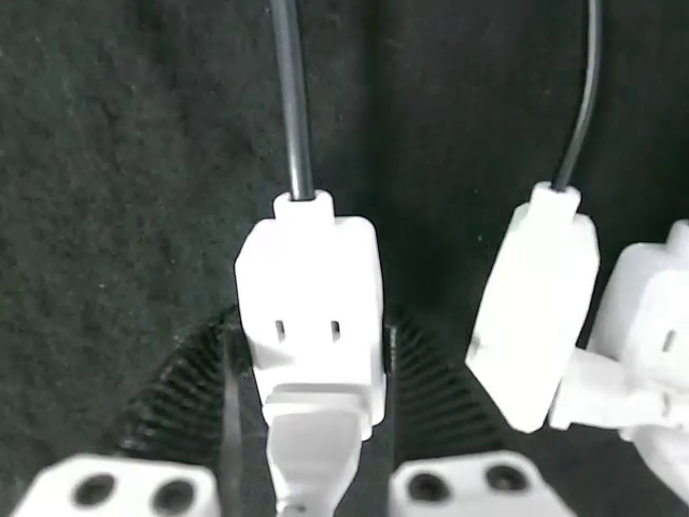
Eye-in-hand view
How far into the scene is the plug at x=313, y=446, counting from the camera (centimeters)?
about 9.8 centimeters

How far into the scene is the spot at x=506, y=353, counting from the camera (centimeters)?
about 11.4 centimeters

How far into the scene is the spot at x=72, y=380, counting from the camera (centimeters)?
about 15.8 centimeters

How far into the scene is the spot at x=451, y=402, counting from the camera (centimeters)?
about 9.6 centimeters

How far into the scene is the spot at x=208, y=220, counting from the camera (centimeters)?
about 12.9 centimeters

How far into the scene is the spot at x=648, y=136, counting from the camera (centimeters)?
about 11.5 centimeters

